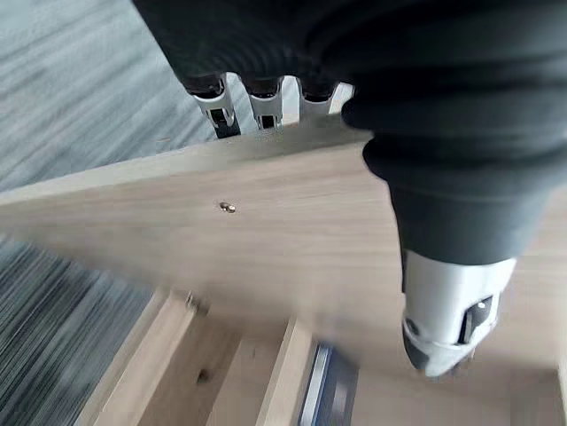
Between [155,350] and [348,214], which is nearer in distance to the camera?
[348,214]

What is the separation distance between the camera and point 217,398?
28.38 inches

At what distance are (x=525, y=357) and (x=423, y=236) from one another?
0.37 m

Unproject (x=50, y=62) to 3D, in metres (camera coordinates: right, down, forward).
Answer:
(-0.526, -0.362, 0.602)

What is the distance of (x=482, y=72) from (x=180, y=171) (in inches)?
5.18

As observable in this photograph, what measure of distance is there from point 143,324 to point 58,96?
54.0 centimetres

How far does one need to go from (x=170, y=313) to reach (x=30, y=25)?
0.69 meters

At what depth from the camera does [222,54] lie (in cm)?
7.5

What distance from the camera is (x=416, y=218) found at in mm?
66

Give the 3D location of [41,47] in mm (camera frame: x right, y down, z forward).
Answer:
(-539, -388, 589)

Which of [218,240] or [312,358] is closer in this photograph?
[218,240]

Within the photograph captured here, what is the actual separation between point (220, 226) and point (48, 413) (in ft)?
2.28

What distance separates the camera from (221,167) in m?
0.13

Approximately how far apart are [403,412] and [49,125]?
0.96 m

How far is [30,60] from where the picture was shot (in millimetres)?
571

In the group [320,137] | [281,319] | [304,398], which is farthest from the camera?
[304,398]

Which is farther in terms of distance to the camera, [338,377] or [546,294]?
[338,377]

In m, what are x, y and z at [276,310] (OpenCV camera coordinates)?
(-0.021, 0.118, 0.398)

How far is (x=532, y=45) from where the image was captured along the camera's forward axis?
0.04m

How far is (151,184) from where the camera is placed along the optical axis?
159 millimetres

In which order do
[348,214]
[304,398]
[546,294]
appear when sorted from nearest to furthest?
[348,214]
[546,294]
[304,398]

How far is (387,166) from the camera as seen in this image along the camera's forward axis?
64 millimetres

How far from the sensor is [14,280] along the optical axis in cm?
53.0
